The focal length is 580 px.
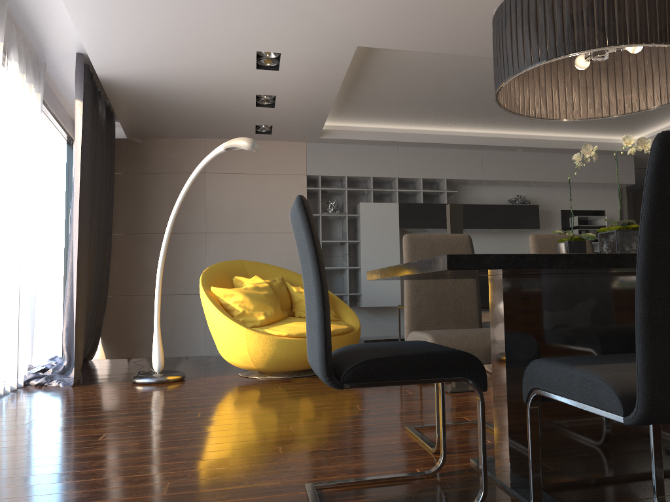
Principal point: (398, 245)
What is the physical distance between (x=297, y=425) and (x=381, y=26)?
8.77 feet

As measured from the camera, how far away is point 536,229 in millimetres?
7604

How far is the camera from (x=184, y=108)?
559 centimetres

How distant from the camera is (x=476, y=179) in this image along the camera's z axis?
293 inches

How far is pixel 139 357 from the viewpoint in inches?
252

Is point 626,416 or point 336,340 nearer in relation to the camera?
point 626,416

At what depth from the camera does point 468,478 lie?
2051mm

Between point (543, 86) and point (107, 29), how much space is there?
321 cm

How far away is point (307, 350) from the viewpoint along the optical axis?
6.25 ft

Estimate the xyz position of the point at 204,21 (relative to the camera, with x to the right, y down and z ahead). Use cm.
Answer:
(-129, -149, 385)

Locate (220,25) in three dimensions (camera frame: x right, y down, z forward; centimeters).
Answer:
(-120, -149, 390)

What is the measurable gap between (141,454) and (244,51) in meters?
3.00

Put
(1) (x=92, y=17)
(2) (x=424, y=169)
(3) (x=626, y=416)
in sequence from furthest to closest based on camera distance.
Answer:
(2) (x=424, y=169) > (1) (x=92, y=17) > (3) (x=626, y=416)

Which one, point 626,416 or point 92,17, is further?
point 92,17

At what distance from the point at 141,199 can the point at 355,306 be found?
2.81 m

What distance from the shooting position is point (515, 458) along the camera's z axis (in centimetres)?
191

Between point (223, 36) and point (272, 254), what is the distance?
312 cm

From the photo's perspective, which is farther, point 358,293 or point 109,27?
point 358,293

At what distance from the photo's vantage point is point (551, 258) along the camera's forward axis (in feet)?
4.91

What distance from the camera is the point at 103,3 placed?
3.58 meters

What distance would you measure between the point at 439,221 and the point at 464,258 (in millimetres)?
5862

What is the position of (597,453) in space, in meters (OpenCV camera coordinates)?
(0.69, 0.72, 1.99)

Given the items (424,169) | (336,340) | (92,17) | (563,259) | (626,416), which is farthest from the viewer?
(424,169)
